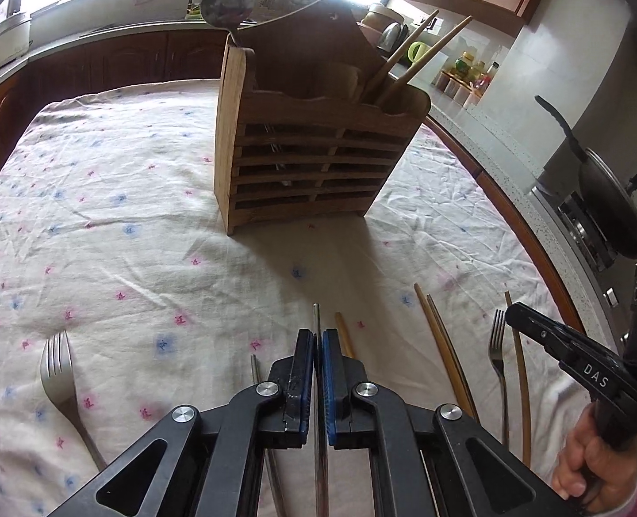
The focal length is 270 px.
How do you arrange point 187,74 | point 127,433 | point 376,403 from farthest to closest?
point 187,74, point 127,433, point 376,403

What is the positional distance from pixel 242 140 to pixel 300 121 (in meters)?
0.04

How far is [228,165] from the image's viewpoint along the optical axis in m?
0.16

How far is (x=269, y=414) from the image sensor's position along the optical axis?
66 mm

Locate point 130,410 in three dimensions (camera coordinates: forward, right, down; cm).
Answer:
(11.0, -10.7, 8.6)

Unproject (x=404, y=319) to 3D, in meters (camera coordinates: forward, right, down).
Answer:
(0.211, 0.070, 0.049)

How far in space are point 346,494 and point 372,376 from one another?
0.278ft

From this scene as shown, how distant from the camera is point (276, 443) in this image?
0.194 ft

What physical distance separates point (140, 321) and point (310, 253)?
5.45 inches

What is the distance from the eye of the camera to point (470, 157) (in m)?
0.50

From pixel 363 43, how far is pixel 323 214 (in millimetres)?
162

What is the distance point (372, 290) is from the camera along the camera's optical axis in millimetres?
218

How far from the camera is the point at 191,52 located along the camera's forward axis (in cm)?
78.1

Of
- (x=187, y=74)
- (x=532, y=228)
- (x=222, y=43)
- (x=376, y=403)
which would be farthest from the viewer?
(x=187, y=74)

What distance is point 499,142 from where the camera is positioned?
2.179 feet

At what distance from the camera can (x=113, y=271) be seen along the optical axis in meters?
0.15

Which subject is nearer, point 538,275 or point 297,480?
point 297,480

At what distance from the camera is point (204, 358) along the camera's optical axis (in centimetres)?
14.6

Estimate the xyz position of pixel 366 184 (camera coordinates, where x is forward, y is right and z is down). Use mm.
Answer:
(234, 42, -66)

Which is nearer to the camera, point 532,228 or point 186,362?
point 186,362

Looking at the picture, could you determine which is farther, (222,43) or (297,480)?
(222,43)

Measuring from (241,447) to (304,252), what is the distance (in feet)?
0.58

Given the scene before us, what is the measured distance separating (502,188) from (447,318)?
37.6 cm
